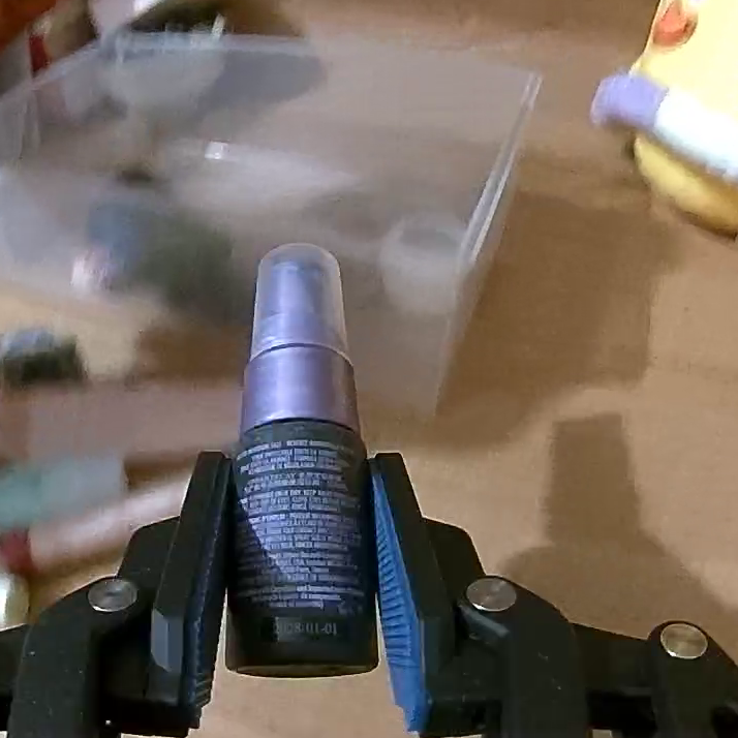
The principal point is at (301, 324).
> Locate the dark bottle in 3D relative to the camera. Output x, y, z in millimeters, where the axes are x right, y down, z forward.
(1, 37, 95)
